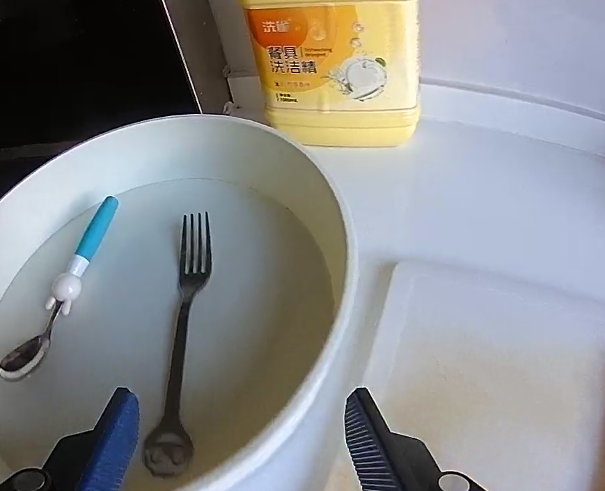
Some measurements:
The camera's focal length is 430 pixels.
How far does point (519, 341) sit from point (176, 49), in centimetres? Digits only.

35.1

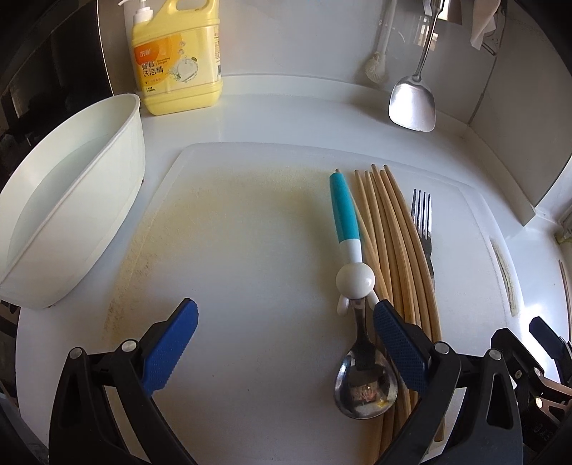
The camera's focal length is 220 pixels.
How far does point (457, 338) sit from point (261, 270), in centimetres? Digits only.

15.2

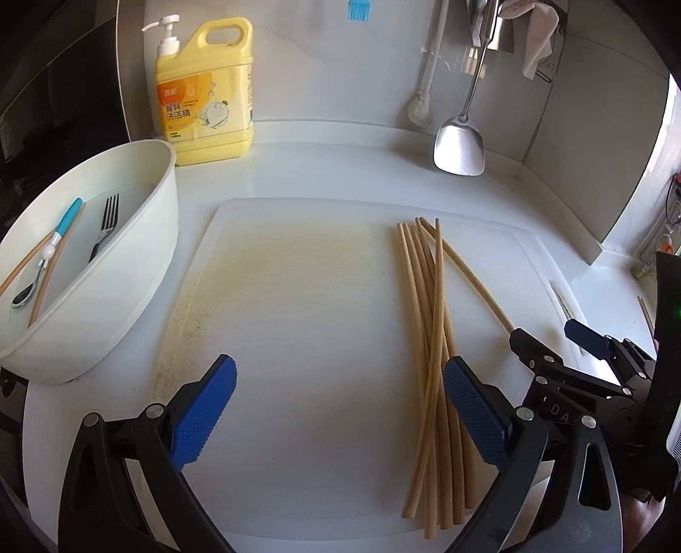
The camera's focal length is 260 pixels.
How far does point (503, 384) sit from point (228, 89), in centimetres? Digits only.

42.1

